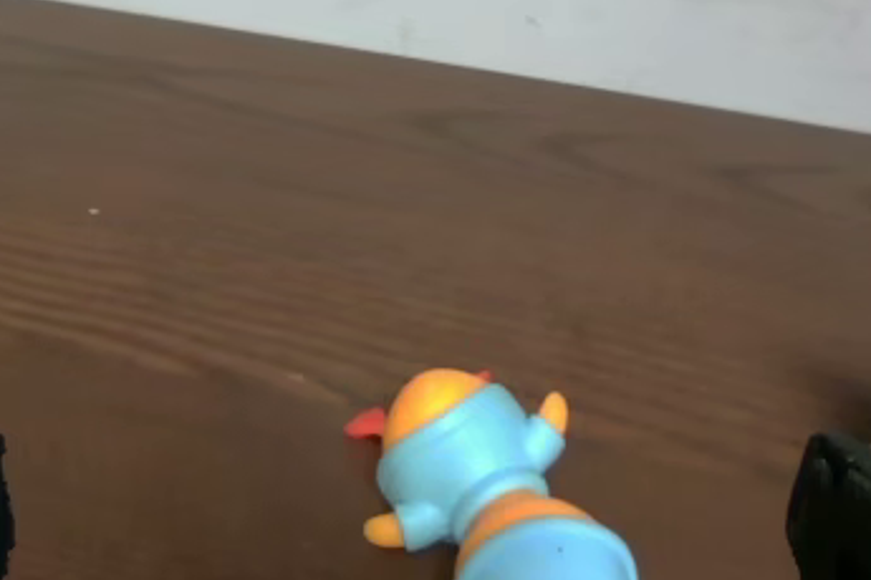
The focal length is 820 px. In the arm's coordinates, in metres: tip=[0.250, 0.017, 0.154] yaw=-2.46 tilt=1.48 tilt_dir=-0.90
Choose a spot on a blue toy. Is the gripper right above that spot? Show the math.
Blue toy: at (485, 500)
Where the gripper would land: below the picture
Gap right in the picture ≈ 0.047 m
Gap up in the picture ≈ 0.101 m
Picture right, in the arm's axes = (cos(yaw), sin(yaw)) = (cos(-2.46), sin(-2.46)) = (-0.777, -0.630)
Picture up, in the arm's axes = (-sin(yaw), cos(yaw)) = (0.630, -0.777)
Move = gap right × picture right + gap up × picture up = 0.047 × (-0.777, -0.630) + 0.101 × (0.630, -0.777) = (0.027, -0.108) m
Target = tip + move = (0.250, 0.017) + (0.027, -0.108) = (0.277, -0.091) m
Length of the move = √(0.027² + (-0.108)²) = 0.111 m
Lined up (within 0.02 m)? 0.111 ≥ 0.02, so no
